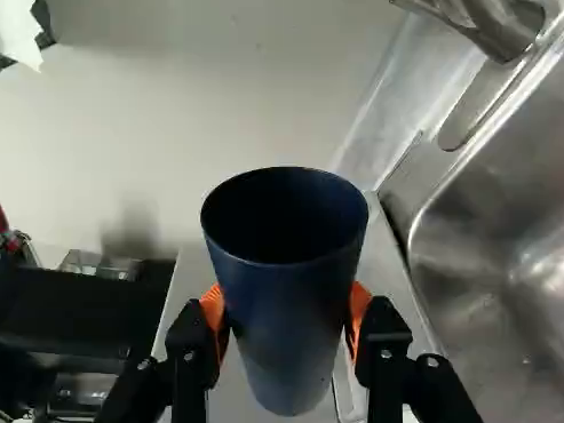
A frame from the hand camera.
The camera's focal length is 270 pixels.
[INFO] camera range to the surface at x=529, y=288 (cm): 38
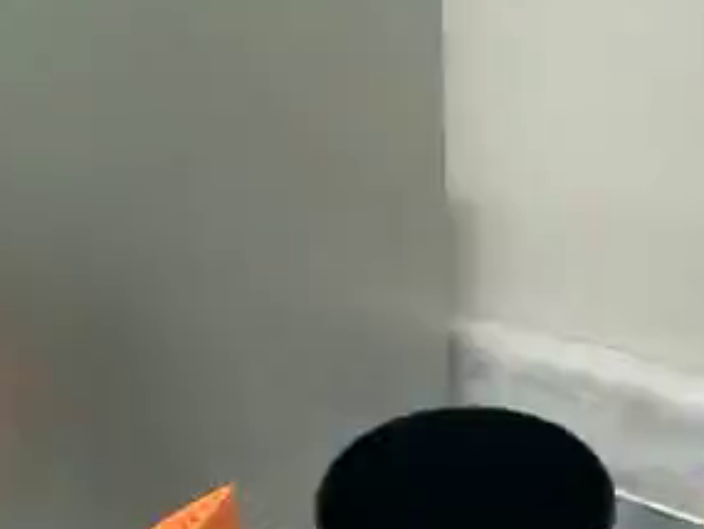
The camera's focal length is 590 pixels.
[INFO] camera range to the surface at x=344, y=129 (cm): 29
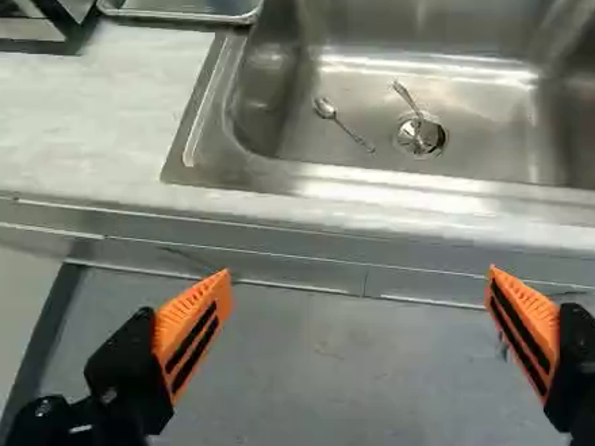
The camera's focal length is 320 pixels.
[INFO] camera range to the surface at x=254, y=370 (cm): 115
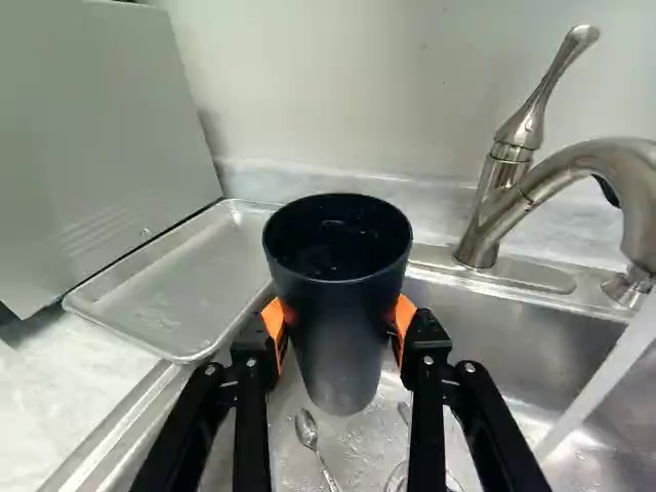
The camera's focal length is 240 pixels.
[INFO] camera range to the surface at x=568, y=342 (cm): 32
